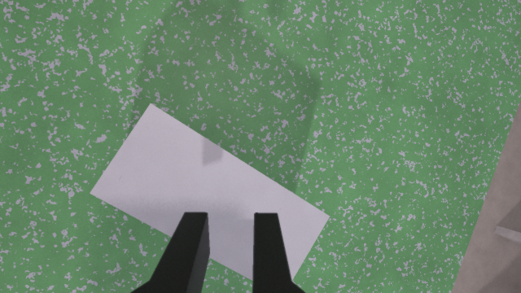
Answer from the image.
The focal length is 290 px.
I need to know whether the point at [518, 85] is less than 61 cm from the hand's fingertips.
yes
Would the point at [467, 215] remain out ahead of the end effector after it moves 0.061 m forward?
yes
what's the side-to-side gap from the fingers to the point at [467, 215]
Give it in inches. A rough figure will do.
8 in right
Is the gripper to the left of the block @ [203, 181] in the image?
no
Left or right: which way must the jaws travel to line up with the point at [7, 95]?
left
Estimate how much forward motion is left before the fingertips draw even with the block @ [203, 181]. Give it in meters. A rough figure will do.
0.03 m
